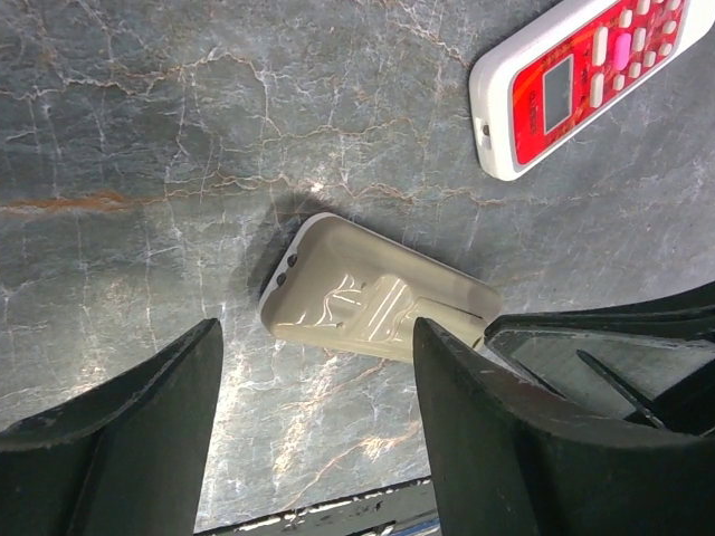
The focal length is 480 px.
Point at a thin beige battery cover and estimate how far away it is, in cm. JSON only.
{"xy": [352, 287], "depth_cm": 17.2}
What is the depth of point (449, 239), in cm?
22.5
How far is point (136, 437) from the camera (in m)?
0.080
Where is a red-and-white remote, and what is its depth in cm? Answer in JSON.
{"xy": [577, 60], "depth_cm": 18.1}
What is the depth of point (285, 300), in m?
0.166
